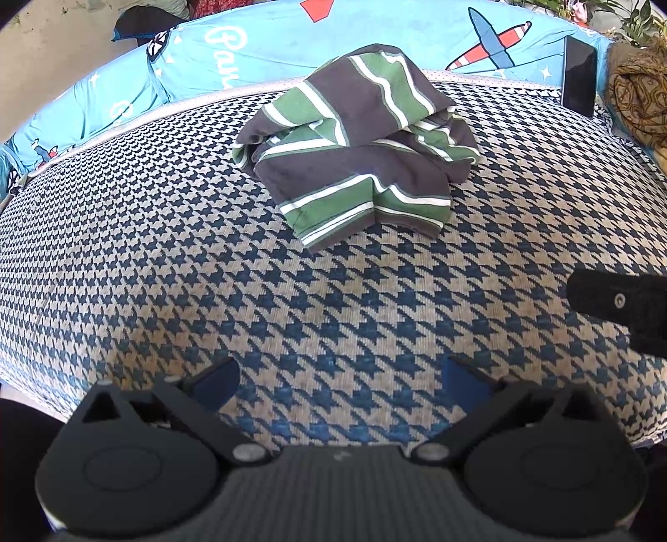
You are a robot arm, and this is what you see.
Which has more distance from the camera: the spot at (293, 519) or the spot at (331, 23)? The spot at (331, 23)
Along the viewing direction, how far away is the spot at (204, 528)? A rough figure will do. 4 cm
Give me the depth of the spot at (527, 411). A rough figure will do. 8 cm
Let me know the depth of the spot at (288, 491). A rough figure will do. 5 cm
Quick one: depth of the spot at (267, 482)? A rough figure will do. 5 cm
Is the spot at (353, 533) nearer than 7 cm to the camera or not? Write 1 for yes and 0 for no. 1
